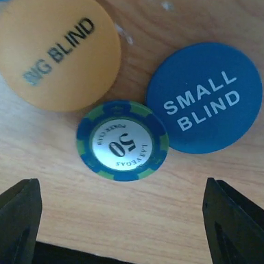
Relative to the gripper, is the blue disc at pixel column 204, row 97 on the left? No
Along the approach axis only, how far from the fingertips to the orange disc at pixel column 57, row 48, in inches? Around 1.1 inches to go.
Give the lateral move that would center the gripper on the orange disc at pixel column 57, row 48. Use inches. 1.0 inches left, more or less.
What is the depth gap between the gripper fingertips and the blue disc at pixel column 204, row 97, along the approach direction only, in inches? The blue disc at pixel column 204, row 97 is 1.2 inches ahead.
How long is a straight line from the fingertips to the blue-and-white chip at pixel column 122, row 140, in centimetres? That's about 2.5 centimetres.
